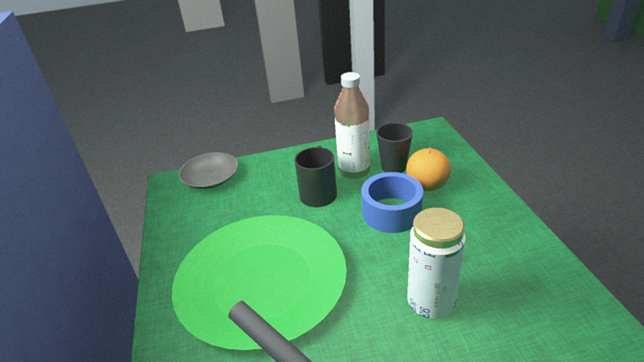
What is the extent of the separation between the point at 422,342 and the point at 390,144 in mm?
352

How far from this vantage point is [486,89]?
2.516 m

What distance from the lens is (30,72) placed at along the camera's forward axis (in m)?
0.735

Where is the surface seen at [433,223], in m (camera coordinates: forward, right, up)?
(0.544, 0.130, -0.049)

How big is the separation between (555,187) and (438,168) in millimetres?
1279

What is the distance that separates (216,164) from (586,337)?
0.675 m

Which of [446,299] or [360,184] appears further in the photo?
[360,184]

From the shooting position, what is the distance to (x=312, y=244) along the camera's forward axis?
2.355 ft

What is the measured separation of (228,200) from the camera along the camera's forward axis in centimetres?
83.9

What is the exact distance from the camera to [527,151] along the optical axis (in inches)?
79.90

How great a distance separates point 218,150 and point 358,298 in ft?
5.615

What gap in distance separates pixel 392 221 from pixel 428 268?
0.181 meters

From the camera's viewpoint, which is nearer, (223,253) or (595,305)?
(595,305)

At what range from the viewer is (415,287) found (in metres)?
0.586

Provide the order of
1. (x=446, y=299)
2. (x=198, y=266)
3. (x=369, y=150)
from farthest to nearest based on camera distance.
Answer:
(x=369, y=150) > (x=198, y=266) > (x=446, y=299)

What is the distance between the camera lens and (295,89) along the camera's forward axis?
100.99 inches

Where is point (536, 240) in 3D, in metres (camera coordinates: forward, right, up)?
(0.703, 0.322, -0.090)

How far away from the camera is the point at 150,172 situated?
2.129 meters

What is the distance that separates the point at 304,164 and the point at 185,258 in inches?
10.05

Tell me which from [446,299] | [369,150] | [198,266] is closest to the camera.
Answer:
[446,299]

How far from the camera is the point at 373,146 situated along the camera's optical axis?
3.090ft

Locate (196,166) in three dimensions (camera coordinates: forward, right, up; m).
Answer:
(0.915, -0.245, 0.027)

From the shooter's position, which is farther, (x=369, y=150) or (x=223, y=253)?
(x=369, y=150)
